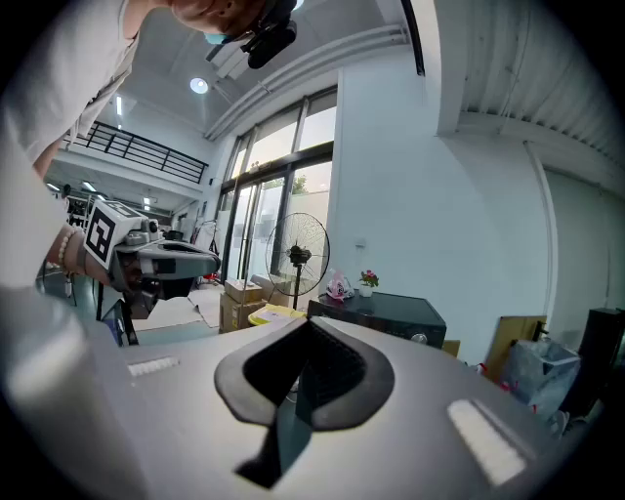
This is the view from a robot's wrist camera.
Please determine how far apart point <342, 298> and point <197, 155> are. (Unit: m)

5.61 m

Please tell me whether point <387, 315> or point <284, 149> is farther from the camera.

point <284, 149>

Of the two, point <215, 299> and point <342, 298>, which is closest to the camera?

point <342, 298>

